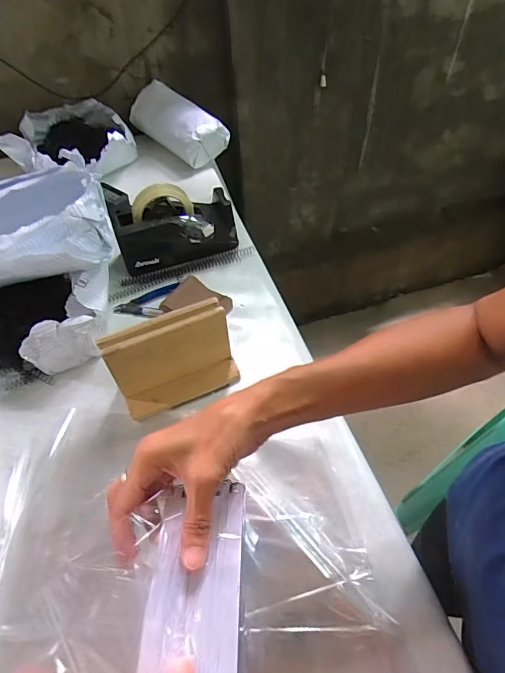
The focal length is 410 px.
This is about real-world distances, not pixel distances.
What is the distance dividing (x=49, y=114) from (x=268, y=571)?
1008 mm

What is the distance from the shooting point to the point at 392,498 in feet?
4.657

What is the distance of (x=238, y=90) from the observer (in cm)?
110.1

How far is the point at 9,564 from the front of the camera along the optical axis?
17.79 inches

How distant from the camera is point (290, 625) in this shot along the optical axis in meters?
0.417

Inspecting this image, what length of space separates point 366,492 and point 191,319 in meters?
0.296

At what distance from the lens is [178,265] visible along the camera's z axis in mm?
732

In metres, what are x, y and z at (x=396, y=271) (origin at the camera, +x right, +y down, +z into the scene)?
(0.603, -0.274, 1.734)

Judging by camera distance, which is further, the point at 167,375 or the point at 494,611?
the point at 167,375

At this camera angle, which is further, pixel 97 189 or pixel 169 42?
pixel 169 42

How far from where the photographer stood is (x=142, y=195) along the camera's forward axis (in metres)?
0.678

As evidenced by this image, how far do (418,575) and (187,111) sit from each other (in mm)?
938

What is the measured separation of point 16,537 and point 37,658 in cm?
12.3

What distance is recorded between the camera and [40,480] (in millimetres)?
508

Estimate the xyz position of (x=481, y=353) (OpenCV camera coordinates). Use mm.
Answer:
(191, 14, 345)

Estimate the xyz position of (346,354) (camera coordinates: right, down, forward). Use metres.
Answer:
(0.076, 0.015, 0.336)

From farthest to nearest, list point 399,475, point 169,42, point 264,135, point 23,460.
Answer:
1. point 399,475
2. point 264,135
3. point 169,42
4. point 23,460

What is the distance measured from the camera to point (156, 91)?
96.8 cm

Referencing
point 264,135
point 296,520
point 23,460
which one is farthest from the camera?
point 264,135

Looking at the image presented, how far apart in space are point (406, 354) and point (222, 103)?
101.3 cm

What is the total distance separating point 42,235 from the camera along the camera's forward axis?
55.0 cm

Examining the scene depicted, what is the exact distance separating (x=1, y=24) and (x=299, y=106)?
0.765 meters

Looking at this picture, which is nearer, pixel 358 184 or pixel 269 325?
pixel 269 325
